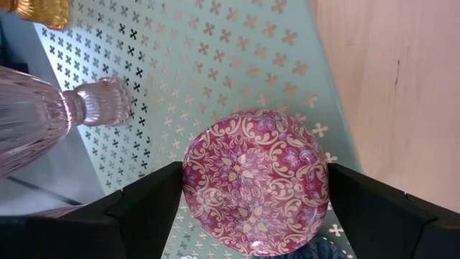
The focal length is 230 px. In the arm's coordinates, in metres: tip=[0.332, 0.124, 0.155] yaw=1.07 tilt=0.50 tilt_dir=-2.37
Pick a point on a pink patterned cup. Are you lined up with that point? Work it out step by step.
Pink patterned cup: at (256, 179)
Spot straight below the gripper: (253, 172)
Error right in the image ≈ 0.006 m
Error up in the image ≈ 0.002 m
Image right, in the arm's axes = (cos(yaw), sin(yaw)) = (cos(1.07), sin(1.07)) = (0.480, 0.877)
Image up, in the arm's axes = (-sin(yaw), cos(yaw)) = (-0.877, 0.480)
Move = error right * image right + error up * image up = 0.006 * (0.480, 0.877) + 0.002 * (-0.877, 0.480) = (0.001, 0.006) m
Target = tip + move = (0.332, 0.124) + (0.001, 0.006) = (0.333, 0.130) m
Length of the move = sqrt(0.001^2 + 0.006^2) = 0.006 m
Lined up (within 0.02 m)? 0.006 < 0.02, so yes
